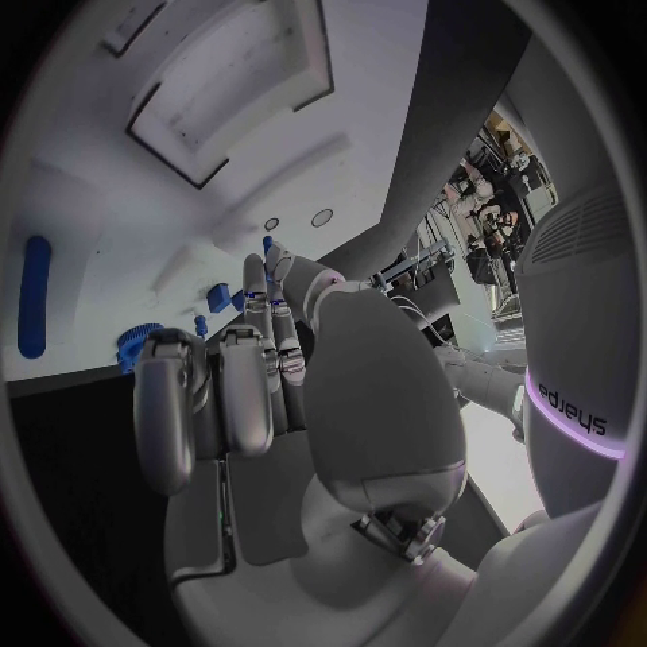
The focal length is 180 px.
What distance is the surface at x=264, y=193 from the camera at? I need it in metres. 0.106 m.
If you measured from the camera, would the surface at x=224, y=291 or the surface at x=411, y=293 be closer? The surface at x=224, y=291.
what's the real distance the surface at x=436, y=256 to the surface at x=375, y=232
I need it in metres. 1.308 m.
